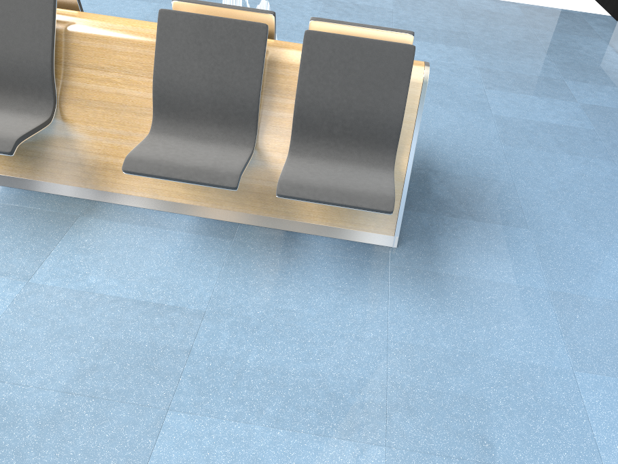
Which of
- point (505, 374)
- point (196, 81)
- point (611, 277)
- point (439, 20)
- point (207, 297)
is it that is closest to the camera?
point (505, 374)

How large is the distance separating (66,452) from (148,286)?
2.59 ft

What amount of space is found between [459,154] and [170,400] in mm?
2481

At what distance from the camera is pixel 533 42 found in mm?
5951

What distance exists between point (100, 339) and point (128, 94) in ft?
3.93

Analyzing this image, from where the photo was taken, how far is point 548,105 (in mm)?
4641

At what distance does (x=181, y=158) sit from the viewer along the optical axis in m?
2.58

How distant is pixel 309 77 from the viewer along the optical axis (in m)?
2.67

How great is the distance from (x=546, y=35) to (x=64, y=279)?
5.54m

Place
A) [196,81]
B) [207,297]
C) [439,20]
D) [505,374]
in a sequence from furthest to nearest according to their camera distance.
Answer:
[439,20] > [196,81] > [207,297] > [505,374]

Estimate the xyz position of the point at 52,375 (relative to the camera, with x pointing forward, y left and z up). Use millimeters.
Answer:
(2091, 888, -498)

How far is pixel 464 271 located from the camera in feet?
9.25

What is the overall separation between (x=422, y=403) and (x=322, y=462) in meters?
0.45

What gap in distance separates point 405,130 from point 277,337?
112cm

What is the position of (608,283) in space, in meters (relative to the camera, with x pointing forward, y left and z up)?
(2.87, -1.42, -0.24)

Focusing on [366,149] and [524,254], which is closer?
[366,149]

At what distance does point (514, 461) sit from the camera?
2.01m

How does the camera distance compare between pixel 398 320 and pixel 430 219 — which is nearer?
pixel 398 320

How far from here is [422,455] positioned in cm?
199

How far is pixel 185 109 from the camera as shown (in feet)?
9.09

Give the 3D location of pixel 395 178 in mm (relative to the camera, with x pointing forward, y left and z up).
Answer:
(2831, -406, 251)

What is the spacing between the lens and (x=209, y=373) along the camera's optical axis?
7.13 feet

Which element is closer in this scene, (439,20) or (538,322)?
(538,322)
